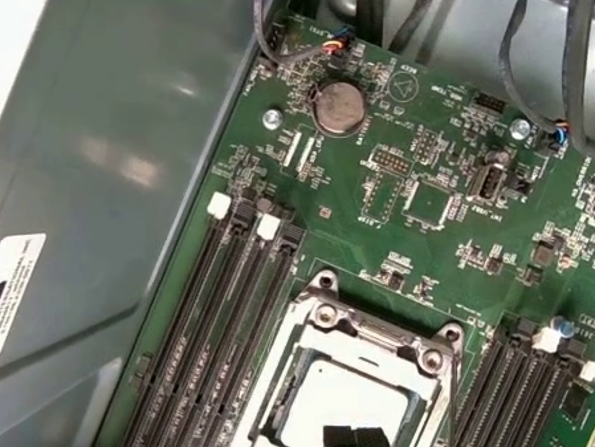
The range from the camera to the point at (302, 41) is 21 cm.
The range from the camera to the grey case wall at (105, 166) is 13 cm.
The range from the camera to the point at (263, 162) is 22 cm.
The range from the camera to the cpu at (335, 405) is 21 cm.
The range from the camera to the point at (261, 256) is 21 cm.
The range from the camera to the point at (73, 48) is 10 cm.
